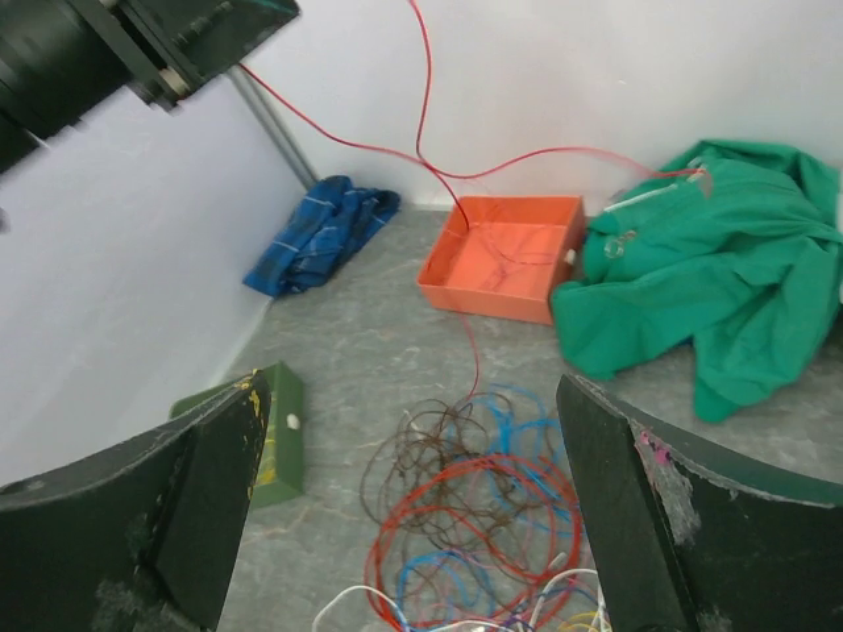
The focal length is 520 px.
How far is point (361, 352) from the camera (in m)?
0.782
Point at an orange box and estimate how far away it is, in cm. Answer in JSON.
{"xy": [495, 263], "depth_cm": 78.1}
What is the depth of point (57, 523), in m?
0.062
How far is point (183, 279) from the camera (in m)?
0.856
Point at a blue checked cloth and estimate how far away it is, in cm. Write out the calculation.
Pixel: (337, 216)
Opposite edges: (262, 293), (366, 188)
Span in the image = sqrt((366 - 262)^2 + (293 - 188)^2) = 148 px
Physical span: about 26.3 cm
Depth = focal length * physical span / span in the image = 520 * 26.3 / 148 = 92.4 cm
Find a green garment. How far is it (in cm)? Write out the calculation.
Pixel: (730, 269)
Opposite edges: (600, 216), (827, 330)
Span in the image = sqrt((827 - 600)^2 + (330 - 216)^2) = 254 px
Physical span: about 27.0 cm
Depth = focal length * physical span / span in the image = 520 * 27.0 / 254 = 55.3 cm
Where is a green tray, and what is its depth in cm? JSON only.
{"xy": [279, 483], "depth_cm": 63.4}
